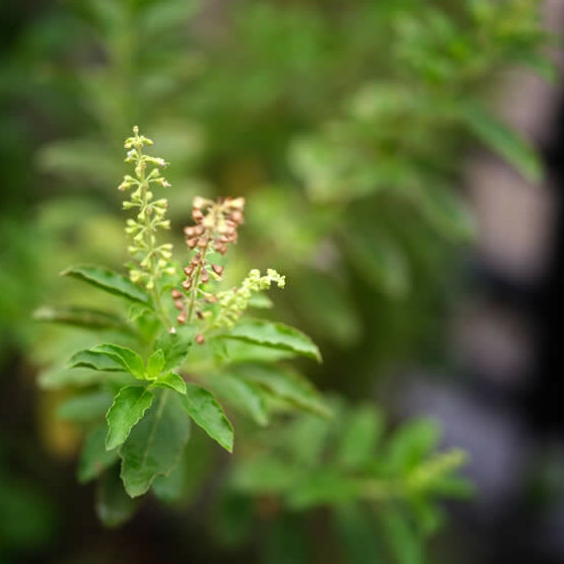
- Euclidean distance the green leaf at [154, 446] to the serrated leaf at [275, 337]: 59 millimetres
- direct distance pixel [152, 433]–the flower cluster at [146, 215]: 78 millimetres
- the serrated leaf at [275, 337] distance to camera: 415 millimetres
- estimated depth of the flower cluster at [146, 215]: 396 millimetres
